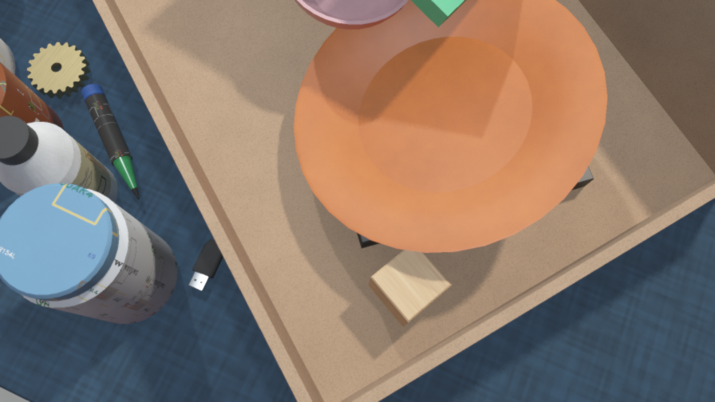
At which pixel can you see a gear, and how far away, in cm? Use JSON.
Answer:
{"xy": [55, 61], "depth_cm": 51.7}

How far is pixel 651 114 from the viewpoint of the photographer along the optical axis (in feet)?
1.709

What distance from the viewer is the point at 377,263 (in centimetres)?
47.7

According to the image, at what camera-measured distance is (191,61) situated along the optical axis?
20.79 inches

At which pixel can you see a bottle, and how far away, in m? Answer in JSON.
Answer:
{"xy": [48, 159], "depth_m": 0.398}

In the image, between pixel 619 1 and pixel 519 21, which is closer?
pixel 519 21

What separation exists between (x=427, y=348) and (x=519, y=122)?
19.0cm

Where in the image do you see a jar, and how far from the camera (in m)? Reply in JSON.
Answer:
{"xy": [84, 255], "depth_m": 0.340}

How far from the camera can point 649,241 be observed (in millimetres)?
490

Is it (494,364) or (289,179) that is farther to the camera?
(289,179)

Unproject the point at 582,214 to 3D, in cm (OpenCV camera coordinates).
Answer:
(19.1, 1.1, 49.2)

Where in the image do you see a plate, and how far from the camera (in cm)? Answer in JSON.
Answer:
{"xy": [451, 122], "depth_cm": 46.1}

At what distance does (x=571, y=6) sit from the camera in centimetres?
55.2

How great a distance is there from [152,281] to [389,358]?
0.618 feet

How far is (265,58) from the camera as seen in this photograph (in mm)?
530

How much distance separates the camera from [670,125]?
0.518 metres

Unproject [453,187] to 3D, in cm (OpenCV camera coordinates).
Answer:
(7.3, -1.1, 44.2)

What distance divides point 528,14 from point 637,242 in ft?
0.665

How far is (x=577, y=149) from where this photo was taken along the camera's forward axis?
41.2 centimetres

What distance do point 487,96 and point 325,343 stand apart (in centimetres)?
23.4

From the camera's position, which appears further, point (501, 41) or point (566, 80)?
point (501, 41)
